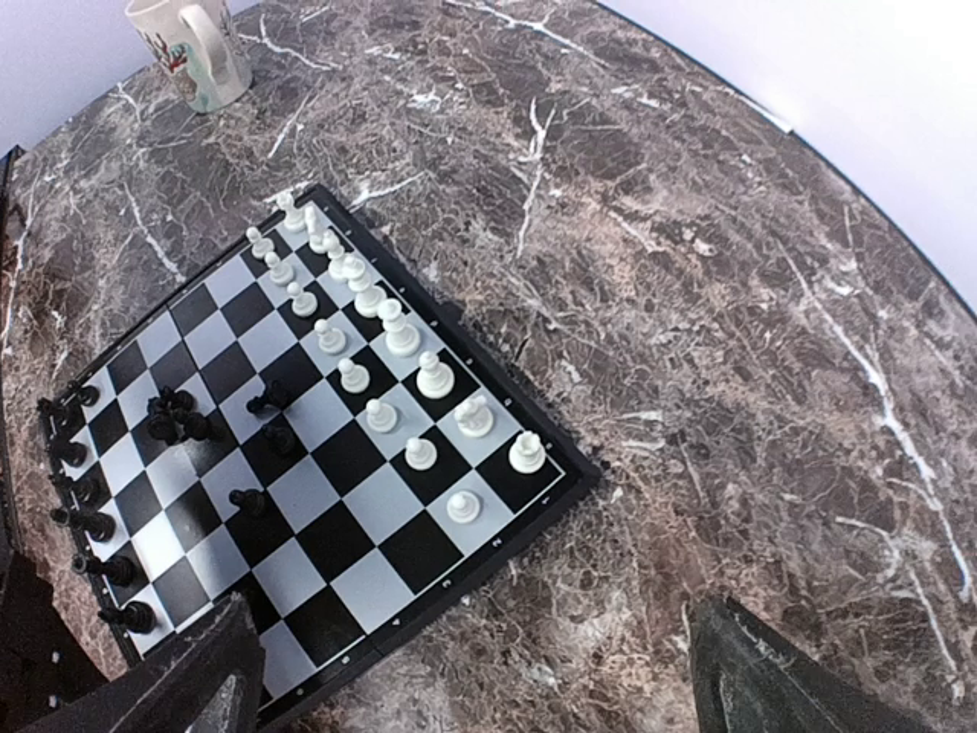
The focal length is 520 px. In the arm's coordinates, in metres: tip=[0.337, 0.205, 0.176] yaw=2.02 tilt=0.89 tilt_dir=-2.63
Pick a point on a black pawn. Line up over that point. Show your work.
Black pawn: at (138, 617)
Spot straight below the gripper: (501, 611)
Offset right in the image ≈ -0.201 m
Offset up in the image ≈ -0.022 m
Image right, in the arm's axes = (cos(yaw), sin(yaw)) = (cos(2.02), sin(2.02)) = (-0.434, 0.901)
Image up, in the arm's axes = (-sin(yaw), cos(yaw)) = (-0.901, -0.434)
Move = offset right × image right + offset up × image up = -0.201 × (-0.434, 0.901) + (-0.022) × (-0.901, -0.434) = (0.107, -0.172) m
New position = tip + move = (0.337, 0.205) + (0.107, -0.172) = (0.444, 0.033) m
Length of the move = √(0.107² + (-0.172)²) = 0.203 m
Lined up already (within 0.02 m)? 0.203 ≥ 0.02, so no
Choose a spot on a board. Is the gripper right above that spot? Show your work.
Board: at (354, 558)
Spot straight below the gripper: (501, 611)
Offset right in the image ≈ -0.073 m
Offset up in the image ≈ 0.026 m
Image right, in the arm's axes = (cos(yaw), sin(yaw)) = (cos(2.02), sin(2.02)) = (-0.434, 0.901)
Image up, in the arm's axes = (-sin(yaw), cos(yaw)) = (-0.901, -0.434)
Move = offset right × image right + offset up × image up = -0.073 × (-0.434, 0.901) + 0.026 × (-0.901, -0.434) = (0.008, -0.077) m
New position = tip + move = (0.337, 0.205) + (0.008, -0.077) = (0.345, 0.128) m
Length of the move = √(0.008² + (-0.077)²) = 0.077 m
Lined up (within 0.02 m)? 0.077 ≥ 0.02, so no
